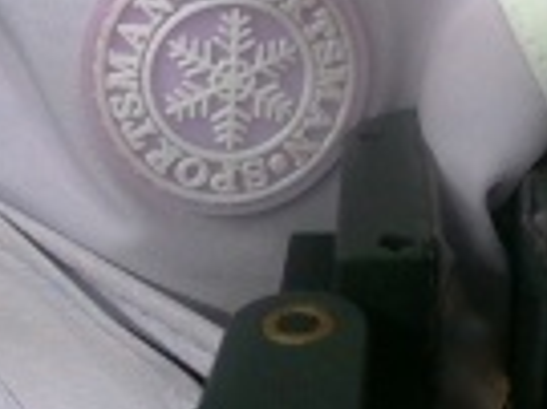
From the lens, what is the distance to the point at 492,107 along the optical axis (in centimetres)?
9.0

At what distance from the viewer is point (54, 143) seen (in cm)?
9.6

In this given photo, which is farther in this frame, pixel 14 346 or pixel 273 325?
pixel 14 346

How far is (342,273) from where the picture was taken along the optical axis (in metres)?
0.076

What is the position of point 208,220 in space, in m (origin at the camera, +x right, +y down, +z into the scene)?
(-0.007, 0.002, 0.095)

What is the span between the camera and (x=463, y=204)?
9.5 cm

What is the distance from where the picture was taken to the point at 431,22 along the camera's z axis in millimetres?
90

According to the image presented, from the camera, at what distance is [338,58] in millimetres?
89

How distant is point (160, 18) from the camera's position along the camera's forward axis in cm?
8.9

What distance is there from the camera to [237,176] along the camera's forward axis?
9.3cm

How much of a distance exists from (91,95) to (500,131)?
4.3cm

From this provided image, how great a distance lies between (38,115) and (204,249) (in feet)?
0.074

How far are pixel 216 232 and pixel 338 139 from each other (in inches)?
0.64

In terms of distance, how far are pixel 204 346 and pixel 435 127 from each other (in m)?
0.034

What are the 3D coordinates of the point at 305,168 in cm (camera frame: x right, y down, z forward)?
(0.4, -0.4, 9.3)

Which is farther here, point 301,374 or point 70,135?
point 70,135

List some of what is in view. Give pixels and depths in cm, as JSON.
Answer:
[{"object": "round snowflake badge", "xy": [228, 74], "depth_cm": 9.0}]
